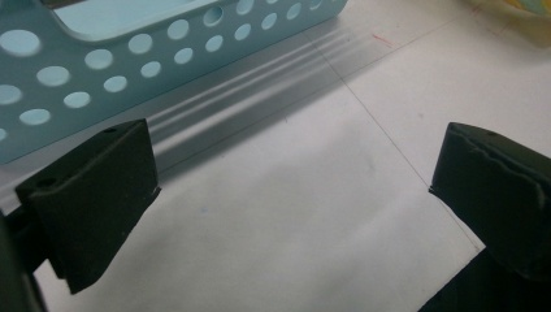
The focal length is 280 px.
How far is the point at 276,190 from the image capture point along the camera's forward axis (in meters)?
0.13

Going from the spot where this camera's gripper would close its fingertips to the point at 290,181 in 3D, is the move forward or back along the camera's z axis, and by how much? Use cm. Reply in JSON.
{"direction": "forward", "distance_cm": 2.4}

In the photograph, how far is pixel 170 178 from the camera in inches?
4.92

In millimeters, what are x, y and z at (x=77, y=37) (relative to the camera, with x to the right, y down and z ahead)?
(-60, -36, 85)

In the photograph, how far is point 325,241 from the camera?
0.12 metres

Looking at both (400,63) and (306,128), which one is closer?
(306,128)

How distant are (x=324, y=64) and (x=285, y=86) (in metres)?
0.03

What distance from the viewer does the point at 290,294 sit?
0.375 feet

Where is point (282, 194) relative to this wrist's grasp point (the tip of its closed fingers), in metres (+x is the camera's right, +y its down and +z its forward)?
(-0.001, 0.022, 0.022)

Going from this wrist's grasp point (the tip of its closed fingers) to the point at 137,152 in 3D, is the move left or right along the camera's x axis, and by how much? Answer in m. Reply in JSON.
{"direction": "left", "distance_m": 0.042}

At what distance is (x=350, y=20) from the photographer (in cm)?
17.4

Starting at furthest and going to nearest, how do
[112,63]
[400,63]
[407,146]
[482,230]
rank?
[400,63] → [407,146] → [112,63] → [482,230]

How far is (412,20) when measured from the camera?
18.1 centimetres

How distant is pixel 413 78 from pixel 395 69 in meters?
0.01

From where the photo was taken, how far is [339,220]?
0.13 m

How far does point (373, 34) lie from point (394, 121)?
60 mm

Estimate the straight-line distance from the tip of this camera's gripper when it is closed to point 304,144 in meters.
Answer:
0.03

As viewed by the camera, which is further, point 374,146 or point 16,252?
point 374,146

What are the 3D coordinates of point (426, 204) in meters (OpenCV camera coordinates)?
(0.073, 0.023, 0.136)

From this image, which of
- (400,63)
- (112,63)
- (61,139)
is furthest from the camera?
(400,63)

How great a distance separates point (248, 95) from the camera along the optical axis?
0.15 meters

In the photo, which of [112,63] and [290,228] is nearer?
[112,63]

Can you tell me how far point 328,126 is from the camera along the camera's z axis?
0.14 m

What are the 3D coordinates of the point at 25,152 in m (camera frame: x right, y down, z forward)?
(-0.104, -0.002, 0.117)

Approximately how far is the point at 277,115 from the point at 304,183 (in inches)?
1.49

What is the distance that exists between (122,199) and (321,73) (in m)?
0.12

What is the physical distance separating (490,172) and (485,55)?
15.8 centimetres
